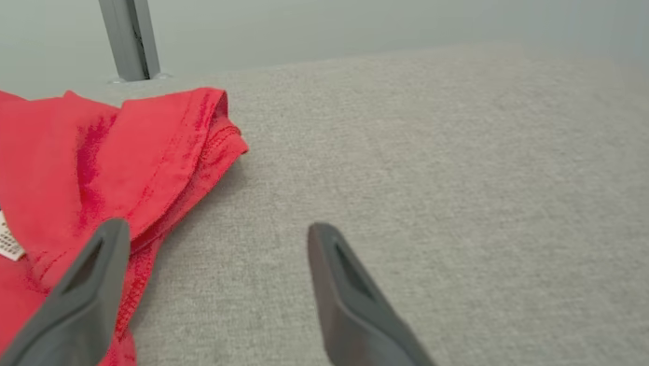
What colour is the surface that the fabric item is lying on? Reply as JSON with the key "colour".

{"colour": "grey"}

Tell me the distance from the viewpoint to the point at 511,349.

0.170 metres

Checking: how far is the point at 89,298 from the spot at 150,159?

0.132 metres

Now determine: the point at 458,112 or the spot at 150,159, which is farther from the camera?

the point at 458,112

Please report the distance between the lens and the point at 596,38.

0.718 metres

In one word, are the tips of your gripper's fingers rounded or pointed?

Rounded

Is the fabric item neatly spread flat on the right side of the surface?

No, it is crumpled and lies on the left side.

